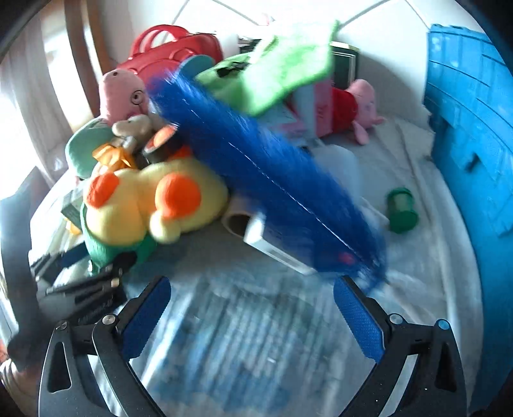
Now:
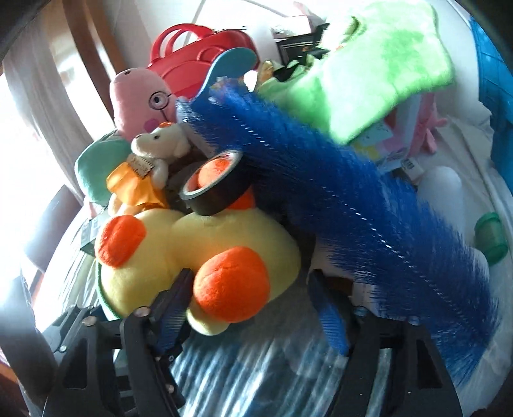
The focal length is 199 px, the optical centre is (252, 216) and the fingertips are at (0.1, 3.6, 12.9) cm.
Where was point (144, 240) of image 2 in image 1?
[119, 186]
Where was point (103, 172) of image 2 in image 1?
[88, 151]
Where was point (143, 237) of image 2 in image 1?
[118, 184]
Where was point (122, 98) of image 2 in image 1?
[109, 96]
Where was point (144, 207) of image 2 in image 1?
[118, 168]
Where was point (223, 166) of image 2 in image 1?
[170, 131]
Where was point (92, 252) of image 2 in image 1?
[70, 213]
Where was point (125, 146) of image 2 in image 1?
[109, 131]
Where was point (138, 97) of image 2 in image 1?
[122, 94]
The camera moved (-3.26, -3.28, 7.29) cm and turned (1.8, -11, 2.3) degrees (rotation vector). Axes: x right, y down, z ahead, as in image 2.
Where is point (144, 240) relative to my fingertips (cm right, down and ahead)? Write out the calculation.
Same point in image 1: (119, 186)
Lens distortion: too large to triangulate
Depth by eye ≈ 11.3 cm
Right of the camera ≈ -6.9 cm
Down from the camera ≈ 1.5 cm
Offset = (right, down, depth) − fingertips = (-6.9, 1.5, 11.3) − (0.1, 3.6, 12.9) = (-7.0, -2.1, -1.6) cm
Is that point where the fingertips would close? no
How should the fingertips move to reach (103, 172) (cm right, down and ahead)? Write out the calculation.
Same point in image 1: (88, 151)
Lens distortion: too large to triangulate
Depth by eye ≈ 17.2 cm
Right of the camera ≈ -16.8 cm
Down from the camera ≈ -5.0 cm
Offset = (right, down, depth) − fingertips = (-16.8, -5.0, 17.2) − (0.1, 3.6, 12.9) = (-16.9, -8.6, 4.3) cm
Is that point where the fingertips would close? no
